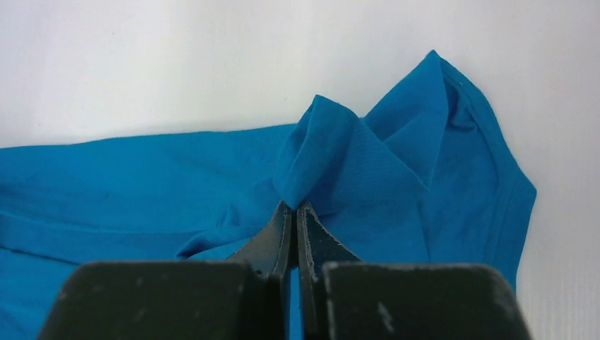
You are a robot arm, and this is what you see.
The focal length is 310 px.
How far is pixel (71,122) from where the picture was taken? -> About 37.3 cm.
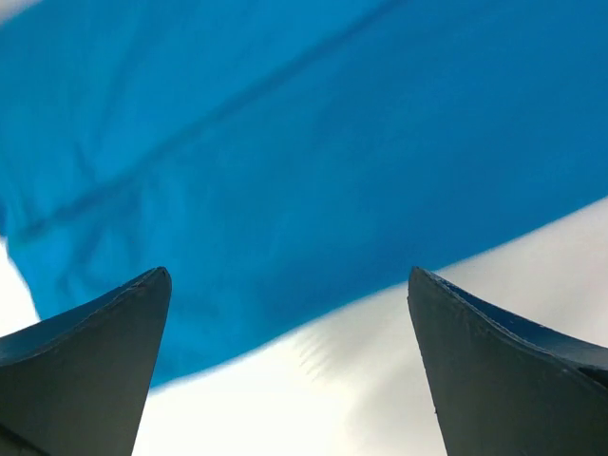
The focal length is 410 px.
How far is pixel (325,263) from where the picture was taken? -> About 21.3 cm.
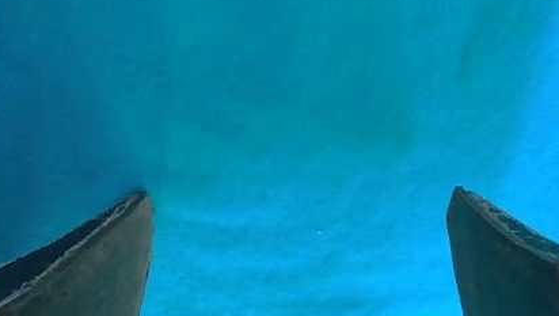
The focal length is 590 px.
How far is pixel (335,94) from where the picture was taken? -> About 15.3 cm.
